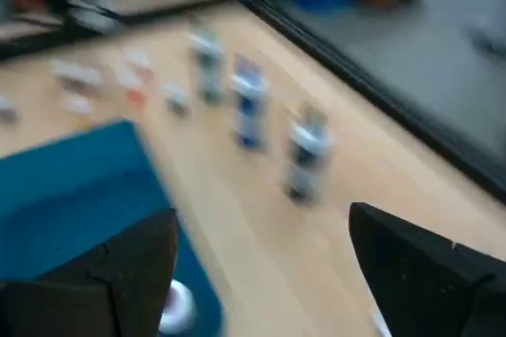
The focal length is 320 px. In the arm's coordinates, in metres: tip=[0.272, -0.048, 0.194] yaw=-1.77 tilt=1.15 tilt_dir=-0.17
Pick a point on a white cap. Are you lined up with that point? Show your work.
White cap: at (176, 307)
Where the gripper would land if lowered straight down: below the image
Error right in the image: about -0.072 m
Error up in the image: about 0.042 m
Image right, in the arm's axes = (cos(yaw), sin(yaw)) = (cos(-1.77), sin(-1.77)) = (-0.198, -0.980)
Image up, in the arm's axes = (-sin(yaw), cos(yaw)) = (0.980, -0.198)
Move = error right * image right + error up * image up = -0.072 * (-0.198, -0.980) + 0.042 * (0.980, -0.198) = (0.055, 0.062) m
New position = tip + move = (0.272, -0.048) + (0.055, 0.062) = (0.327, 0.014) m
Length of the move = sqrt(0.055^2 + 0.062^2) = 0.083 m
Lined up (within 0.02 m)? 0.083 >= 0.02, so no
